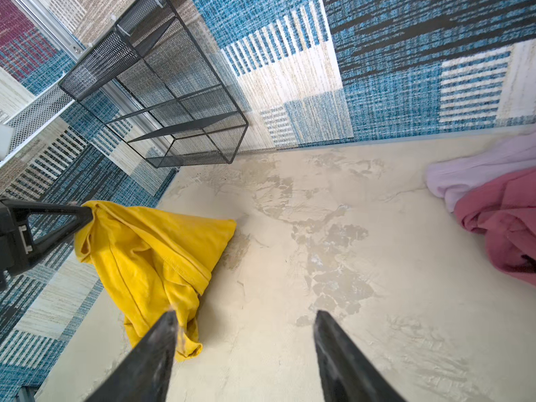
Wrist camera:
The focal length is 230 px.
Is the yellow cloth at <149, 248> beyond where the jaws end up after a 13 centimeters advance along their pointing direction?
Options: Yes | No
Answer: Yes
depth of the lavender cloth at <487, 160>
Options: 16.7 centimeters | 30.0 centimeters | 9.3 centimeters
Answer: 30.0 centimeters
Measure the sideways offset of the yellow cloth at <149, 248> from the jaws.
Options: 14.1 centimeters left | 14.1 centimeters right
Answer: 14.1 centimeters left
Do you need to move left to be aligned with the lavender cloth at <487, 160>?
Options: No | Yes
Answer: No
